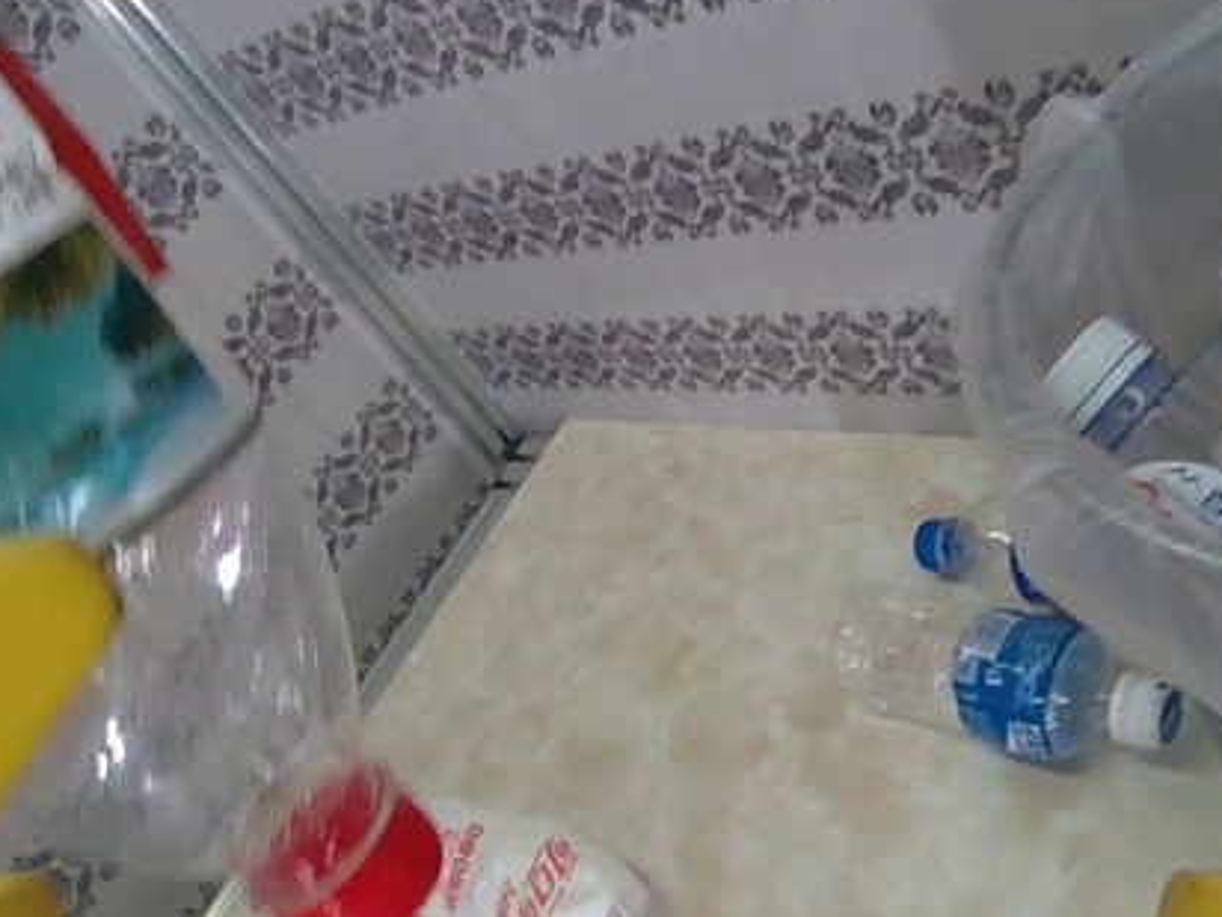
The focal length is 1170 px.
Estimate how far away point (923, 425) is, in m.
0.73
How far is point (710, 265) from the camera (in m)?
0.71
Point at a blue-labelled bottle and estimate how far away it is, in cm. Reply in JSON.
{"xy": [1012, 678], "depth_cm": 52.1}
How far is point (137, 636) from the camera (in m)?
0.17
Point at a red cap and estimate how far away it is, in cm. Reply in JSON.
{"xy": [381, 894], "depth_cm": 20.0}
